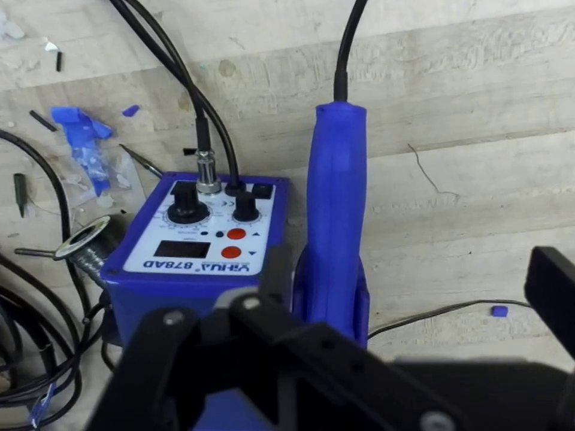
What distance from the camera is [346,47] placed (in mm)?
269

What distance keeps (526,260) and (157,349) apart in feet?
1.266

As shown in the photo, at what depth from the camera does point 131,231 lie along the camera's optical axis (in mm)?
291

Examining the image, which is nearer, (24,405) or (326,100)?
(326,100)

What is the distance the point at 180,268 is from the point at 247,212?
0.207 ft

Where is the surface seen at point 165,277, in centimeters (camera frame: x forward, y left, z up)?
(25.5, 6.8, -3.5)

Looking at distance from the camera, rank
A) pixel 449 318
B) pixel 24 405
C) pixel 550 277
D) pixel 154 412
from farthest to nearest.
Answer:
pixel 24 405, pixel 449 318, pixel 550 277, pixel 154 412

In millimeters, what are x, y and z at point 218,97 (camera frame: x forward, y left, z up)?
(335, 51, 88)

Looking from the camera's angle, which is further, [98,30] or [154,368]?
[98,30]

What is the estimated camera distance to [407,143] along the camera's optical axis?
0.342 m

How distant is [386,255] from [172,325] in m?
0.316

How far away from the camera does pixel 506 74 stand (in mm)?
309

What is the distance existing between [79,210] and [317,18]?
25.5 cm

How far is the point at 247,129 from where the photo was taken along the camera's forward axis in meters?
0.346

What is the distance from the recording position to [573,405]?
0.227ft

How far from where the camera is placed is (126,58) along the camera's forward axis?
325mm

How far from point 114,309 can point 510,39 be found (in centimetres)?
31.3

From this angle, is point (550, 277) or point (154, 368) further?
point (550, 277)

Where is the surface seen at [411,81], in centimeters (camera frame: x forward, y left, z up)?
(31.6, -9.1, 9.9)

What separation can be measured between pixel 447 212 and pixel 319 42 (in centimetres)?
17.7

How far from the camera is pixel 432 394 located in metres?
0.074

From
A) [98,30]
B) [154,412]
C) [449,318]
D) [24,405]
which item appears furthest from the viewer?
[24,405]

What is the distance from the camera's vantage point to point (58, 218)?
40.1 cm
